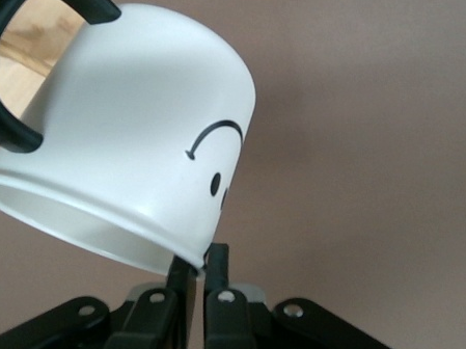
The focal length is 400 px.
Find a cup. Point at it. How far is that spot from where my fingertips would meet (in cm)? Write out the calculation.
Where the fingertips would meet: pixel (201, 280), depth ≈ 16.4 cm
Cup: pixel (115, 162), depth ≈ 11.8 cm
Ahead = object depth - fingertip depth = 11.8 - 16.4 = -4.6 cm
Right of the fingertips ≈ -2.2 cm
Down from the fingertips ≈ -5.2 cm
Straight-line distance = √(ahead² + right² + down²) = √((-4.6)² + (-2.2)² + (-5.2)²) = 7.3 cm
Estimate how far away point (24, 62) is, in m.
0.42
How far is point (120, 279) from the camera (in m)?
0.48
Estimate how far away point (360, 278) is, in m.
0.54
